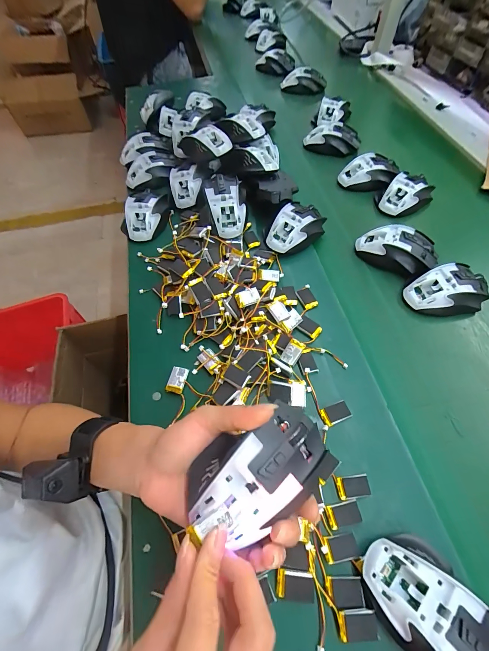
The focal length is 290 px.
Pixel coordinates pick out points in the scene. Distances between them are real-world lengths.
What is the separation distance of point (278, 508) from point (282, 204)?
421 millimetres

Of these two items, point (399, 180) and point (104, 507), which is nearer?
point (104, 507)

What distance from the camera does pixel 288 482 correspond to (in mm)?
206

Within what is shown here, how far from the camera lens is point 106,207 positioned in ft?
5.935

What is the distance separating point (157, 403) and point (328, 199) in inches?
20.18

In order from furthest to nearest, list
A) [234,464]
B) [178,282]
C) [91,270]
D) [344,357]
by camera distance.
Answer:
[91,270]
[178,282]
[344,357]
[234,464]

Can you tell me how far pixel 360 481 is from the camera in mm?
297

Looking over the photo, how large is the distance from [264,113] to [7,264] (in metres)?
1.714

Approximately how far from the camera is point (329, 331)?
1.322ft

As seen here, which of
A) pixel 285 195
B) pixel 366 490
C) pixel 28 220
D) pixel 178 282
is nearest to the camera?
pixel 366 490

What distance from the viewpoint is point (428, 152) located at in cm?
71.6

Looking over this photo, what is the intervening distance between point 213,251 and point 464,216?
1.647 feet

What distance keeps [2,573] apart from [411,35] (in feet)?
4.541

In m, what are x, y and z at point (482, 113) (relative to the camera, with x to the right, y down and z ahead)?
(0.569, -0.508, 0.699)

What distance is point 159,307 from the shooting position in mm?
433

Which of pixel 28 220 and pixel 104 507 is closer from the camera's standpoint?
pixel 104 507

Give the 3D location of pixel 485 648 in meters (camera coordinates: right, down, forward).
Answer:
(0.175, 0.235, 0.212)

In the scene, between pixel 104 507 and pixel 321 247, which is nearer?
pixel 104 507

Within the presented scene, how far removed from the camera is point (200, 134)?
1.712 feet

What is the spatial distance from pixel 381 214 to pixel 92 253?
5.018ft

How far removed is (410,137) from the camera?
29.17 inches

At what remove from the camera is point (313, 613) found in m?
0.251

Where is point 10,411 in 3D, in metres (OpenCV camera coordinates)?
(-0.256, 0.095, 0.322)
